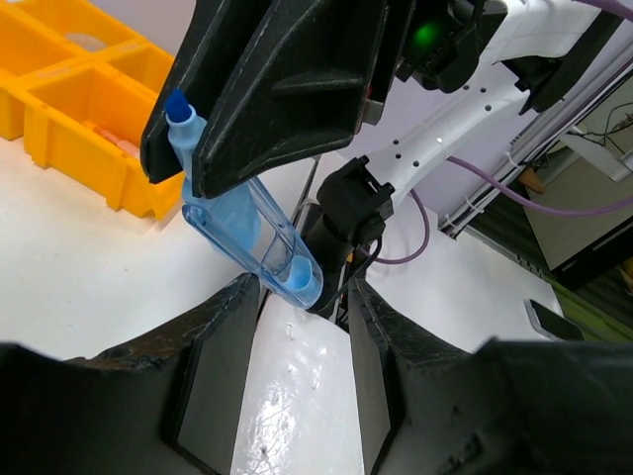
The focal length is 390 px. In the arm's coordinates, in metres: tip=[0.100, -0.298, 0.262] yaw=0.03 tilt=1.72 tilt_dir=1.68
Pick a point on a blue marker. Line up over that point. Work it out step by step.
Blue marker: pixel (227, 228)
Spot straight below the gripper: below the image
Offset right in the image ≈ -0.035 m
Offset up in the image ≈ -0.002 m
Image right, in the arm's axes = (cos(yaw), sin(yaw)) = (cos(0.03), sin(0.03)) = (1.000, 0.030)
Image up, in the arm's axes = (-sin(yaw), cos(yaw)) = (-0.030, 1.000)
Move = offset right · image right + offset up · image up = -0.035 · (1.000, 0.030) + (-0.002) · (-0.030, 1.000) = (-0.035, -0.003) m
Target = tip + move = (0.100, -0.298) + (-0.035, -0.003) = (0.065, -0.301) m
Distance to move = √((-0.035)² + (-0.003)²) = 0.035 m
Lined up before moving (within 0.02 m)? 0.035 ≥ 0.02, so no
